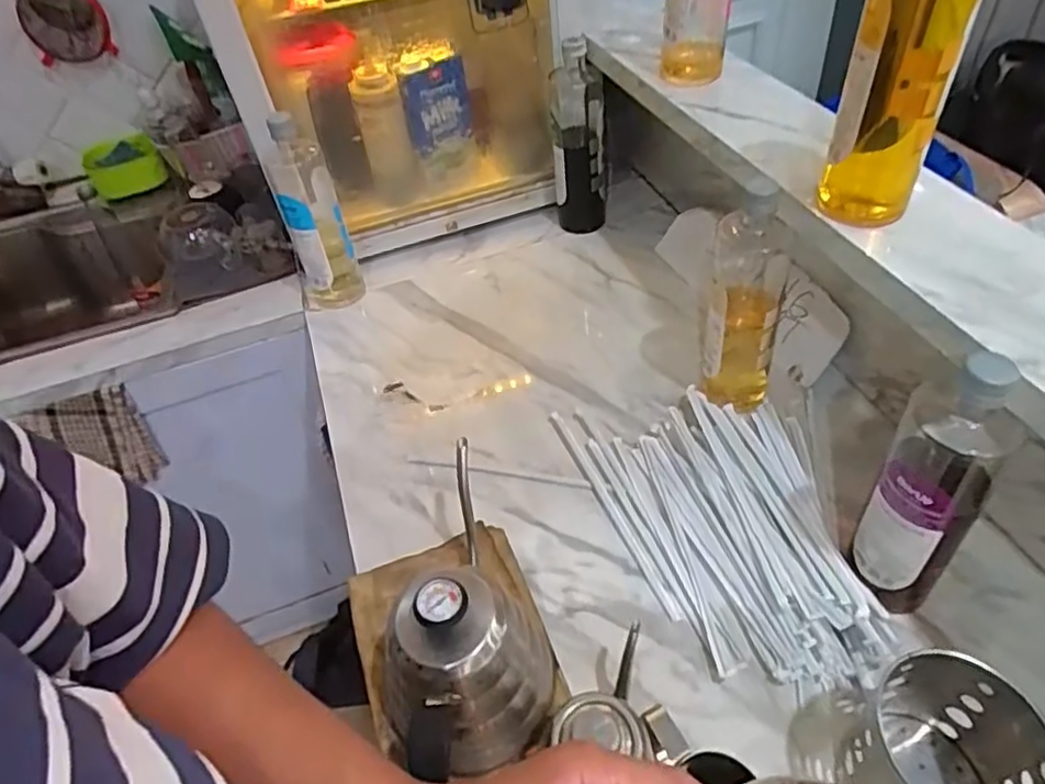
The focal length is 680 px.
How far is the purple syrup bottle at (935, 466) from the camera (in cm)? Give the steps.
Edge pixels: (1000, 354), (871, 590)
Actual span ≈ 20.0 cm
Span in pixels = √((1000 - 871)² + (590 - 354)²) = 269 px
Distance from the camera = focal length × actual span / span in pixels = 680 × 20.0 / 269 = 50.6 cm
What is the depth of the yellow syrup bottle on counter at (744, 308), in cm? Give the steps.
Edge pixels: (763, 179), (723, 406)
Actual span ≈ 23.0 cm
Span in pixels = √((763 - 723)² + (406 - 179)²) = 230 px
Distance from the camera = focal length × actual span / span in pixels = 680 × 23.0 / 230 = 68.0 cm
